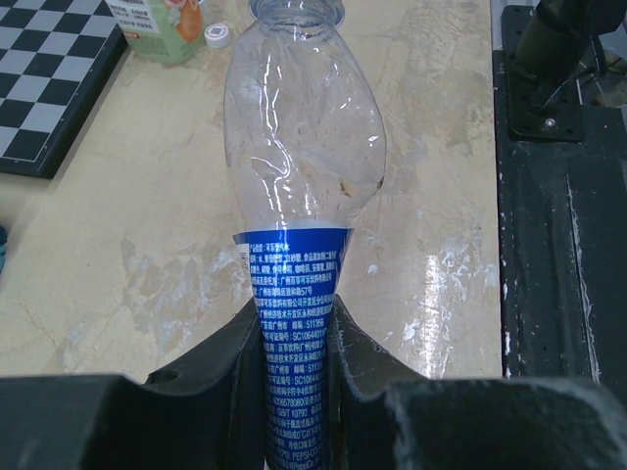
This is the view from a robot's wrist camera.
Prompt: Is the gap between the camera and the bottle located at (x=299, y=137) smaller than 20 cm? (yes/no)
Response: yes

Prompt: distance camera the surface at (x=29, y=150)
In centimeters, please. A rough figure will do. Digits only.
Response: 37

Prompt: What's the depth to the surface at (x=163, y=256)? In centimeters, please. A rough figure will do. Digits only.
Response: 34

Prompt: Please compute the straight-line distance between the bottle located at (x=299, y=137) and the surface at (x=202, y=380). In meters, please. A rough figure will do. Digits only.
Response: 0.06

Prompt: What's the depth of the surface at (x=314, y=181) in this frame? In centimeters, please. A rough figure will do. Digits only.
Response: 10

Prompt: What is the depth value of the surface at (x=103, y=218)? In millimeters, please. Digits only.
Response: 359

